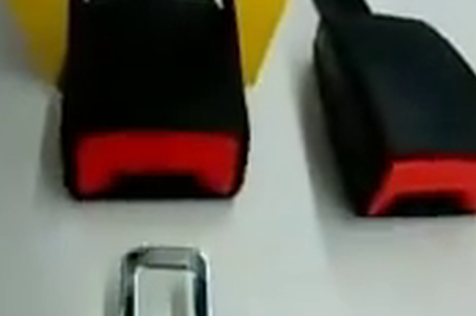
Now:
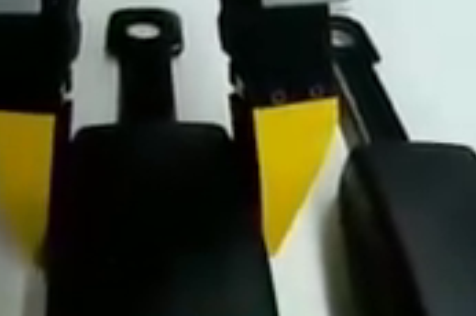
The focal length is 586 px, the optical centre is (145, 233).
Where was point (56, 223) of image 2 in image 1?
[72, 53]
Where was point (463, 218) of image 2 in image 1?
[415, 61]
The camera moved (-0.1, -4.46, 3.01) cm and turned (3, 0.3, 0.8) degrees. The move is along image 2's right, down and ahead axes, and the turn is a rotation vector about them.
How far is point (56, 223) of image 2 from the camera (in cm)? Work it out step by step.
Match in image 1: (72, 53)
Lens distortion: too large to triangulate
Depth ≈ 14.3 cm
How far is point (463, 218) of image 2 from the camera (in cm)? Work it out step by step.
Match in image 1: (415, 61)
Lens distortion: too large to triangulate
Depth ≈ 14.4 cm
